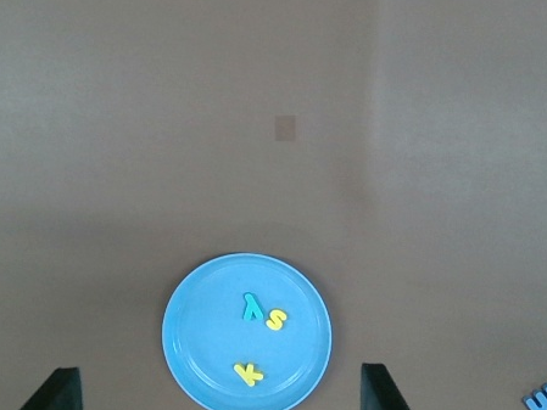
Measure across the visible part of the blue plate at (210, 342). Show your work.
Real size ≈ 19.7 cm
Edges: (162, 336), (330, 336)
Apparent size = 330 - 162 = 168 px
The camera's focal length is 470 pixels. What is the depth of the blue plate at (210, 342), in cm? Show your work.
Depth = focal length * real size / apparent size = 470 * 19.7 / 168 = 55.1 cm
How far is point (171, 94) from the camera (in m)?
0.560
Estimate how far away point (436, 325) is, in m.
0.557
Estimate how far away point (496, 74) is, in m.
0.536
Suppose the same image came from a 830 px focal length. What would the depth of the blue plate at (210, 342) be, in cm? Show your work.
Depth = focal length * real size / apparent size = 830 * 19.7 / 168 = 97.3 cm
